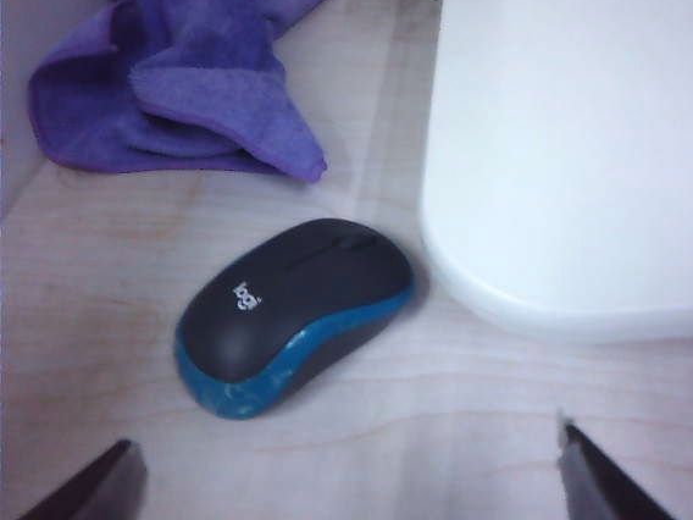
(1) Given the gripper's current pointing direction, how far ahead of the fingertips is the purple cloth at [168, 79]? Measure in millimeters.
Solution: 213
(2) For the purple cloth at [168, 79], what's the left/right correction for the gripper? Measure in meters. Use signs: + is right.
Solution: -0.109
